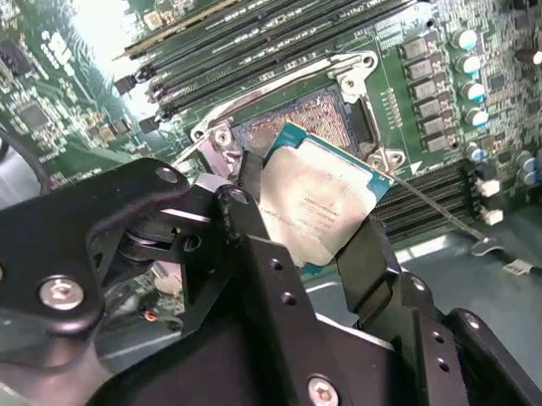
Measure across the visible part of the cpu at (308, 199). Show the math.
Actual size ≈ 4.2 cm
Opposite edges: (262, 173), (357, 228)
Size in the image = √((357 - 262)² + (228 - 173)²) = 110 px
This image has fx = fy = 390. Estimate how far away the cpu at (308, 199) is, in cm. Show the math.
Distance from the camera = focal length × actual size / size in the image = 390 × 4.2 / 110 = 14.9 cm
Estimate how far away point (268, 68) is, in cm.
19.4
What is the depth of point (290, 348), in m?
0.07
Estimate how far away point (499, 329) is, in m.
0.19
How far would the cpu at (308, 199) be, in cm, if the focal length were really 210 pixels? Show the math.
Distance from the camera = focal length × actual size / size in the image = 210 × 4.2 / 110 = 8.0 cm
